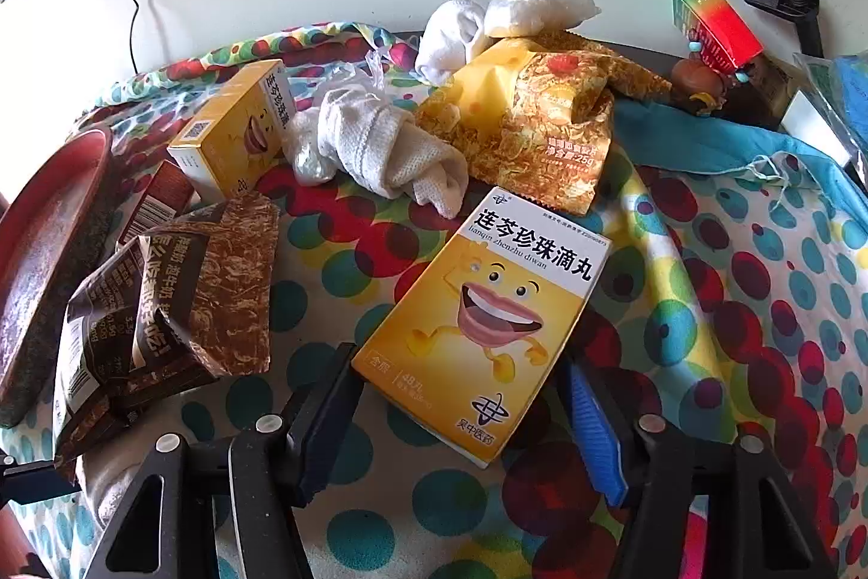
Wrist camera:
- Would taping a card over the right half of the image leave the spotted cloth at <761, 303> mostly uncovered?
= no
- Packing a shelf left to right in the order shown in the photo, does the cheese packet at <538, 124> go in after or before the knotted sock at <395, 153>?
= after
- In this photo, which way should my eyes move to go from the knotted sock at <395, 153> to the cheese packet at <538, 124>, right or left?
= right
